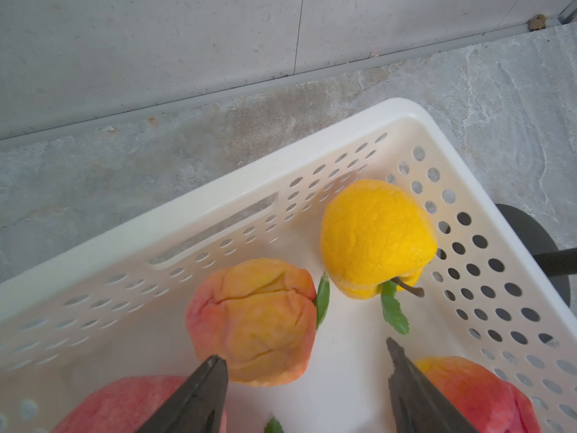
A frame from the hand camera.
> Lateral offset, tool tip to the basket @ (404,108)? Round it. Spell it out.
Right by five centimetres
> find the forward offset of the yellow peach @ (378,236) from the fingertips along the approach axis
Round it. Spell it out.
Four centimetres
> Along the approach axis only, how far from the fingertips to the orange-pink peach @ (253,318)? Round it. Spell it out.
One centimetre
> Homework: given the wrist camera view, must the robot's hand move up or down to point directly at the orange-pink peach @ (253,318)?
Up
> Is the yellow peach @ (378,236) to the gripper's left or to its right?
Right
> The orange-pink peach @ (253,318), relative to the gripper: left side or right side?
Left
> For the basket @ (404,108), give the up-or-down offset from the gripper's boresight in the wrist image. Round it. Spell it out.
Up by eight centimetres
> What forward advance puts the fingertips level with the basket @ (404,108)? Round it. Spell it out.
Seven centimetres
